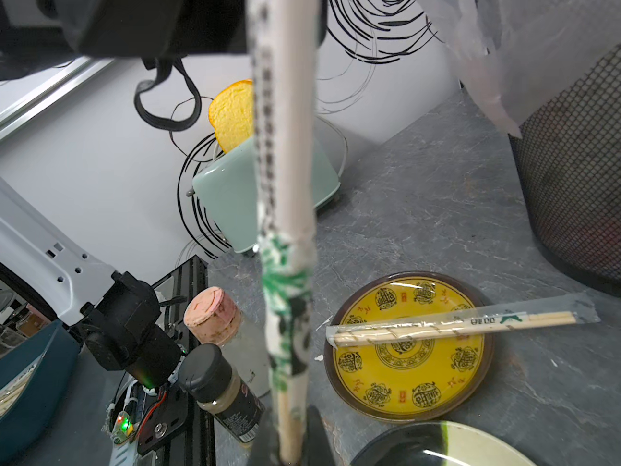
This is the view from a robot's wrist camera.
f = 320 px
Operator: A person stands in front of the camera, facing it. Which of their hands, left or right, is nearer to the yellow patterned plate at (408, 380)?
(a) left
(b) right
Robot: a
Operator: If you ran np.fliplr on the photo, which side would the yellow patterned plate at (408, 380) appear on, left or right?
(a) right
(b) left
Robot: b
